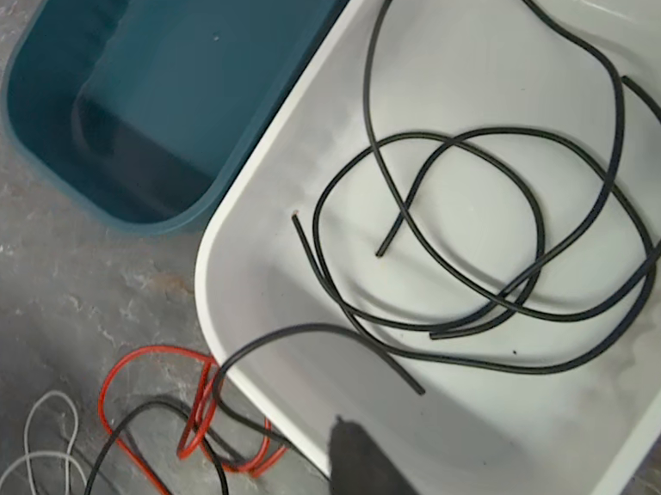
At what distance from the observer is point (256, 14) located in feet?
1.135

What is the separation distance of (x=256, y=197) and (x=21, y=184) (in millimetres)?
195

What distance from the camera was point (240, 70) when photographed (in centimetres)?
34.3

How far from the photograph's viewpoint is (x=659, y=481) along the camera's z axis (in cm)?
29.8

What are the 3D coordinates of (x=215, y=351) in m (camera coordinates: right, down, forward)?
(-0.051, 0.042, 0.263)

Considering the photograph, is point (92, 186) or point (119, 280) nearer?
point (92, 186)

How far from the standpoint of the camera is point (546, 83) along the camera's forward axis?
315 millimetres

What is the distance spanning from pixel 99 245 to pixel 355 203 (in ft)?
0.518

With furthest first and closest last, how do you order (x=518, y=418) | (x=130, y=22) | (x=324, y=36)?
(x=130, y=22) → (x=518, y=418) → (x=324, y=36)

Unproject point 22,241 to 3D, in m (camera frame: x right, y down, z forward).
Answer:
(-0.205, 0.001, 0.360)

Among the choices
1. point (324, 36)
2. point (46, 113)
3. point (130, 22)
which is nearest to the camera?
point (324, 36)

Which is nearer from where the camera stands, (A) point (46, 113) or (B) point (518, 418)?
(B) point (518, 418)

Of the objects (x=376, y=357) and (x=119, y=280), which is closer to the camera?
(x=376, y=357)

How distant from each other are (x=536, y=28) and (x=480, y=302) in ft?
0.423

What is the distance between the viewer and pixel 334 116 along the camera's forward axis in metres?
0.306

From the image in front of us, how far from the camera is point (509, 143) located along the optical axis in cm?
31.6

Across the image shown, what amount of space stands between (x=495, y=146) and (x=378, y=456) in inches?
9.83

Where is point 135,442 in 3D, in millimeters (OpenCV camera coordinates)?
(-110, 102, 334)

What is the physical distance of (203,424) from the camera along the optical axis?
0.324m

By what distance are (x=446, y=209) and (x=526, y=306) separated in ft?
0.170

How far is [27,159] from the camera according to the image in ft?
0.952

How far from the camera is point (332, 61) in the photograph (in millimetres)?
275

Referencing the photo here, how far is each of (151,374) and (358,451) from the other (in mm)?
270
